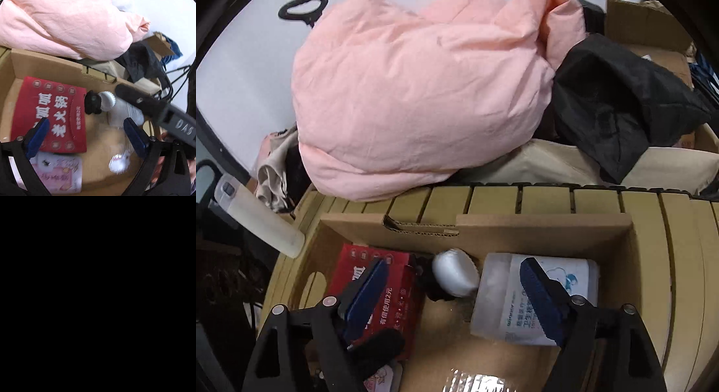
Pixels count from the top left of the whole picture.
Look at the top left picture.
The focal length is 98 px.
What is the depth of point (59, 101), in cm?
13.6
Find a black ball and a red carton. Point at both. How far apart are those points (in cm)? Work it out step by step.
Black ball: at (92, 104), depth ≈ 17.2 cm
Red carton: at (55, 114), depth ≈ 12.5 cm
Gap in the image plane ≈ 5.4 cm
Depth gap = 17.2 − 12.5 = 4.7 cm
Distance = √(gap in the image plane² + depth gap²) = √(5.4² + 4.7²) = 7.2 cm
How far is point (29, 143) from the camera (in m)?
0.063
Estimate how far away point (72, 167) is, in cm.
10.6
